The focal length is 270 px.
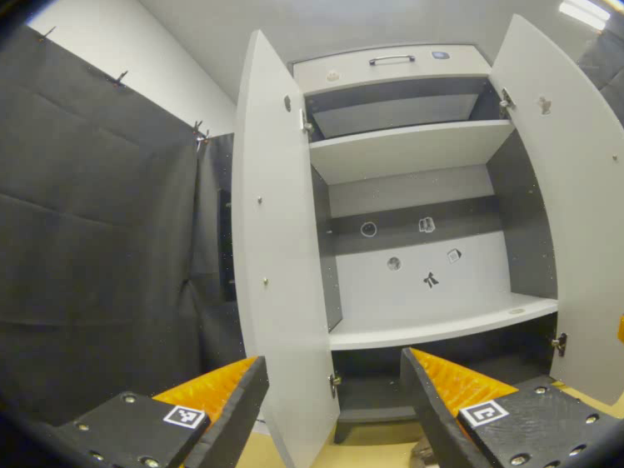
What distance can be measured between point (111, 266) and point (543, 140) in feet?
4.221

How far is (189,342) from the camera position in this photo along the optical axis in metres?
0.932

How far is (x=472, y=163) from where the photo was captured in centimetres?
63.1

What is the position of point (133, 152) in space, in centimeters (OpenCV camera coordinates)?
(-81.1, -40.0, 95.5)

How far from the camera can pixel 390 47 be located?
549 mm

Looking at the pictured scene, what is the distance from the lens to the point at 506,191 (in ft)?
1.782

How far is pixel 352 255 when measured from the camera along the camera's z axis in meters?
0.693

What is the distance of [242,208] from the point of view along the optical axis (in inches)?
10.20

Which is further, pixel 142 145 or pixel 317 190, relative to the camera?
pixel 142 145

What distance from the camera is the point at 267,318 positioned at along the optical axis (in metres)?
0.265

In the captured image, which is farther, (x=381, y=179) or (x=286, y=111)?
(x=381, y=179)

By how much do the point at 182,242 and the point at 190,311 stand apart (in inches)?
13.67

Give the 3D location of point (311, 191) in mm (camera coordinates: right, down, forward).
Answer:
(-2, -94, 519)

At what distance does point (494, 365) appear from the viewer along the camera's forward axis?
42.7 cm

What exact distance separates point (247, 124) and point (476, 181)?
0.648 metres

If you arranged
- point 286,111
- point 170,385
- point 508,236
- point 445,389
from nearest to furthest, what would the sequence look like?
point 445,389, point 286,111, point 508,236, point 170,385

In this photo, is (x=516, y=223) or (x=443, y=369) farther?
(x=516, y=223)

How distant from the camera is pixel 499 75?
391 millimetres

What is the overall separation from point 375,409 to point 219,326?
2.581 feet

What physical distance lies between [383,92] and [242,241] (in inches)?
22.91

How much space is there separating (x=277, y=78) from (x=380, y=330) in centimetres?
59.0

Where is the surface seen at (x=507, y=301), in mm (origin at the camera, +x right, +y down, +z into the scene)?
(471, 193, 502)

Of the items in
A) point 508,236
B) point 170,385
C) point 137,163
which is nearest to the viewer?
point 508,236
